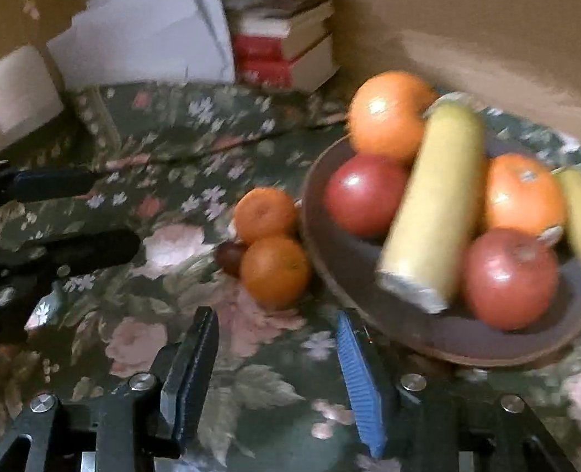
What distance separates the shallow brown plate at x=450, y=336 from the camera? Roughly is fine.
0.14 m
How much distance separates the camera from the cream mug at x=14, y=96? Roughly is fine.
0.23 m
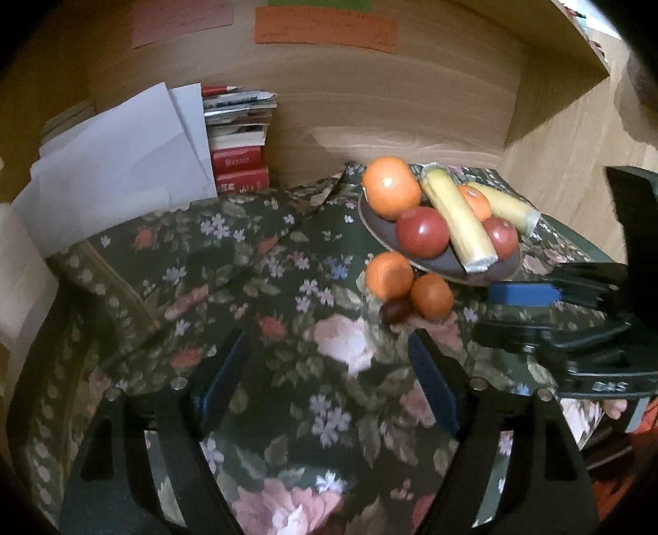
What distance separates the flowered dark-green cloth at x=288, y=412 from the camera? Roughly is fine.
0.12 m
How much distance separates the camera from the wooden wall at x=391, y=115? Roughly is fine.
0.35 m
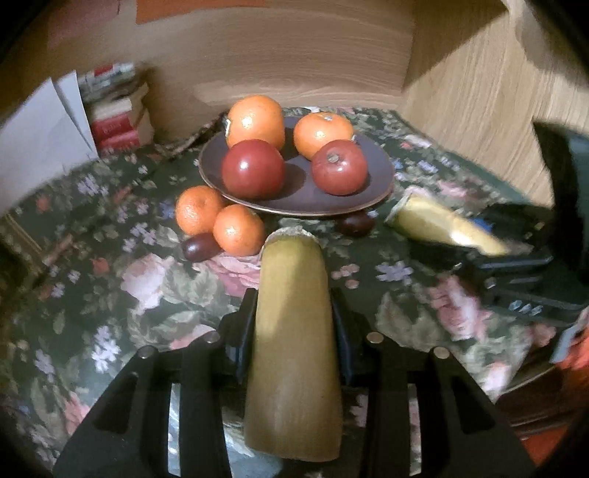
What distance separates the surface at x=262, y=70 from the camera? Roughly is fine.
0.30 m
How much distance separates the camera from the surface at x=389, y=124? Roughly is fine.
0.39 m
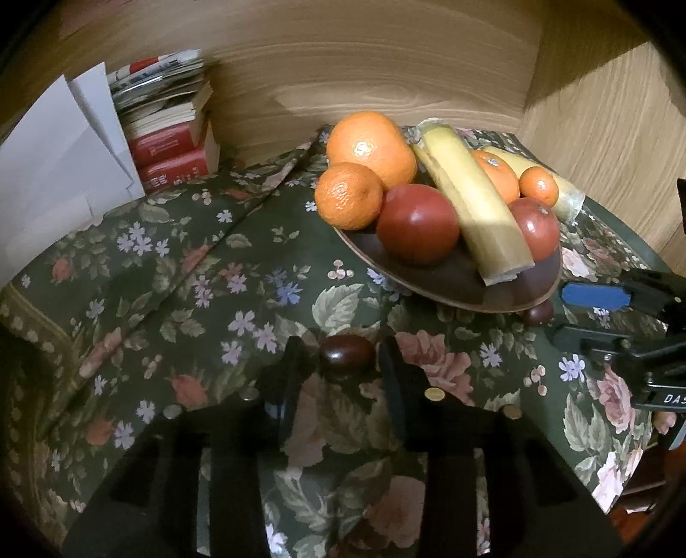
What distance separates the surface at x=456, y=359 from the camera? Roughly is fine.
0.12 m
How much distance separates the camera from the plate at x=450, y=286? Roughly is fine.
0.14 m
